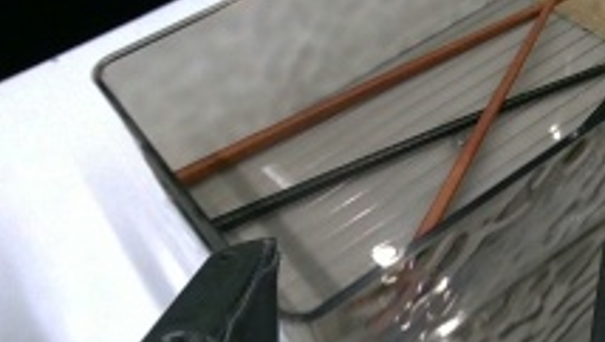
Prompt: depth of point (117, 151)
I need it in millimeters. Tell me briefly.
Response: Relative to the camera, point (117, 151) sits at a depth of 346 mm.

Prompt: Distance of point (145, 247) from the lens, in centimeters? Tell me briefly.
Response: Looking through the camera, point (145, 247) is about 29.7 cm away.

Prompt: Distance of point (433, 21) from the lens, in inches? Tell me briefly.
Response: From the lens, point (433, 21) is about 13.9 in away.

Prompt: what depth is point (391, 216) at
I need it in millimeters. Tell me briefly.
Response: In camera coordinates, point (391, 216) has a depth of 279 mm.

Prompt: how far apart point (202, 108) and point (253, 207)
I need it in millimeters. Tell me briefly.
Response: Point (253, 207) lies at a distance from point (202, 108) of about 54 mm.

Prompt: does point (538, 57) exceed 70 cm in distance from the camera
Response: no

